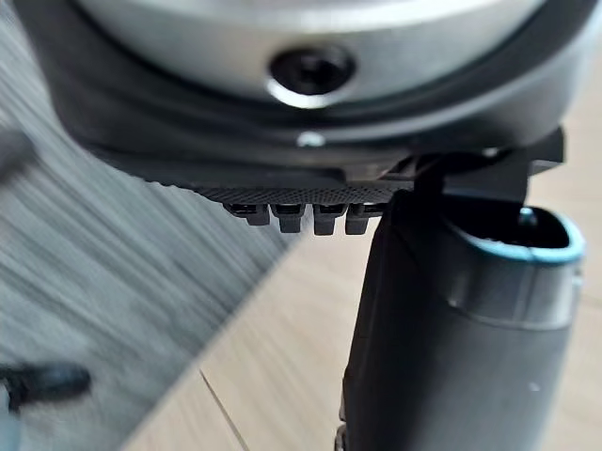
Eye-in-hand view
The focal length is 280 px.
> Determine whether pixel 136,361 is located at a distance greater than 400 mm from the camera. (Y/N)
Y
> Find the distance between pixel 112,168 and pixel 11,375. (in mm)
430 mm
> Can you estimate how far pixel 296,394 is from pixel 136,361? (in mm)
429 mm
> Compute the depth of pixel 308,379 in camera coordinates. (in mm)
459 mm
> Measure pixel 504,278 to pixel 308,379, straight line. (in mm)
470 mm
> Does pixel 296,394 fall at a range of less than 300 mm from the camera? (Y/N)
N
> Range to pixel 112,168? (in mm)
552 mm
